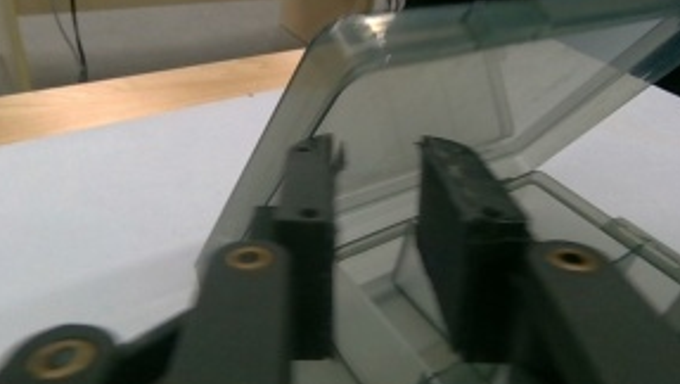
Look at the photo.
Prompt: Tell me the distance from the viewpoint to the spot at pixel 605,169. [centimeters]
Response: Approximately 38.5 cm

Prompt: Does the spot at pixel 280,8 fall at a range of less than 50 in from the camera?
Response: No

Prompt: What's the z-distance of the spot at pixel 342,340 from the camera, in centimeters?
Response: Approximately 20.9 cm

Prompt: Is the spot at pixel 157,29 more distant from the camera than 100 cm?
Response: Yes

